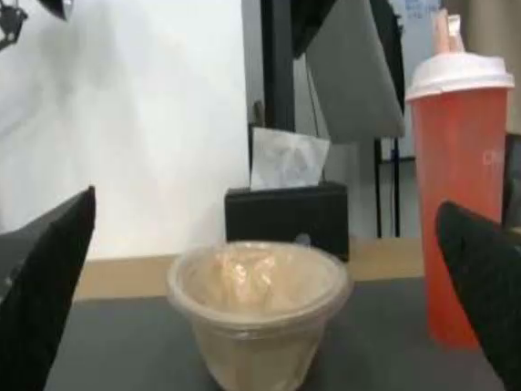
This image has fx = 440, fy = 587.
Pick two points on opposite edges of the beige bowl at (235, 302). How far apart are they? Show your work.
Actual size ≈ 13.5 cm
Edge pixels: (171, 268), (318, 346)
Apparent size = √((318 - 171)² + (346 - 268)²) = 166 px
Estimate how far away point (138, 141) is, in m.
0.890
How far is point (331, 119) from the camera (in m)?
2.223
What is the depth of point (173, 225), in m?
0.897
